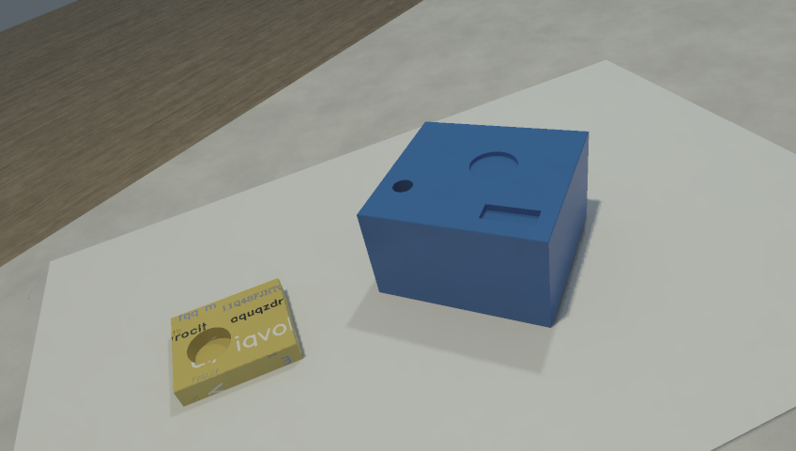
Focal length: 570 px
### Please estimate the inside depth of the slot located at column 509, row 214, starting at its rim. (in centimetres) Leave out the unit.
0.5

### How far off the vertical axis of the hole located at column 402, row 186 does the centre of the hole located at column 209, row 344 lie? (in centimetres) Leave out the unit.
16.7

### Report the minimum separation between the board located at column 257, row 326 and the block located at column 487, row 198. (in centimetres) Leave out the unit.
6.9

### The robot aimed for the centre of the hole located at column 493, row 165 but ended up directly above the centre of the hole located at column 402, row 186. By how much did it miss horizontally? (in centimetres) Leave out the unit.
6.6

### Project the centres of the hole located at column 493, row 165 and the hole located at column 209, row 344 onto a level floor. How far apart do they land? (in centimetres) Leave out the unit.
23.1

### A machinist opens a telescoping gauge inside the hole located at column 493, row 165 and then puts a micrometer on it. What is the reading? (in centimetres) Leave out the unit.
3.4

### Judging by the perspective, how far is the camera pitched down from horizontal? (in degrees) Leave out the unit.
38

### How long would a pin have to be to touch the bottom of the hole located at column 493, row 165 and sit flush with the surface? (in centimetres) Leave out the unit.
0.4

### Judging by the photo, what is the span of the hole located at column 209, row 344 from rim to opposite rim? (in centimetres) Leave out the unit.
3.2

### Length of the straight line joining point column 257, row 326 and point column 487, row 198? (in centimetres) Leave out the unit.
18.7

